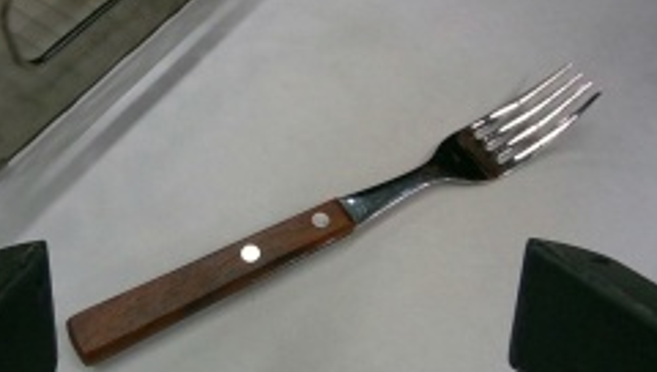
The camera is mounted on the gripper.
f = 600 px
<question>From the camera, how far is point (94, 181)? Report lengths in cm.</question>
<answer>20.7 centimetres</answer>
<question>Which one is more in the foreground, point (535, 201) or point (483, 42)?</question>
<answer>point (535, 201)</answer>
<question>What distance is point (403, 201) from the camera at? Report lengths in cm.</question>
<answer>22.2 centimetres</answer>
<question>Distance of point (225, 31) from the lens? Report lengths in cm.</question>
<answer>25.4 centimetres</answer>
<question>Estimate the distance from the camera to point (395, 236). Report lengths in cm.</question>
<answer>21.3 centimetres</answer>
